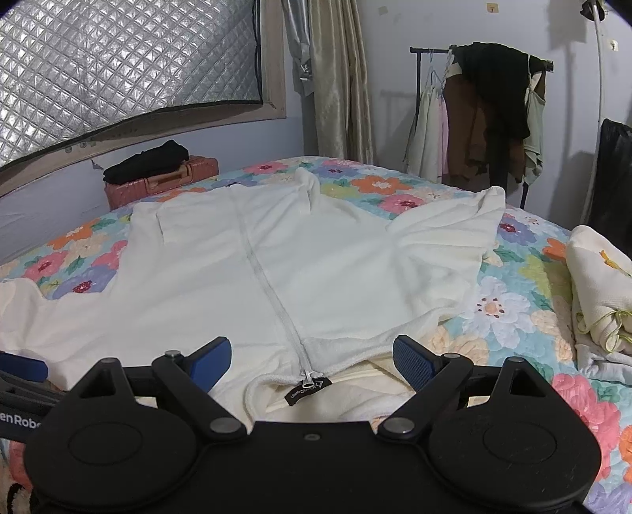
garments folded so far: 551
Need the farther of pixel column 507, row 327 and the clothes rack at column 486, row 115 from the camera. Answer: the clothes rack at column 486, row 115
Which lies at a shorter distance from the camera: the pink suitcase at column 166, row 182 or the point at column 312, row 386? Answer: the point at column 312, row 386
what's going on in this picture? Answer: two black robot grippers are in front of a white zip-up garment laid out on a bed with a floral cover, with a clothes rack and a suitcase in the background.
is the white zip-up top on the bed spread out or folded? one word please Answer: spread
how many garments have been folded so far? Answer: 551 garments
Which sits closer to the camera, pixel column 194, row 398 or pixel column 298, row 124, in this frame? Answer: pixel column 194, row 398
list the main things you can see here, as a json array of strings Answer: ["white zip-up garment", "floral bedspread", "bed", "pink suitcase", "black cloth", "clothes rack", "hanging clothes", "curtain", "silver quilted window cover", "folded cream cloth", "robot grippers"]
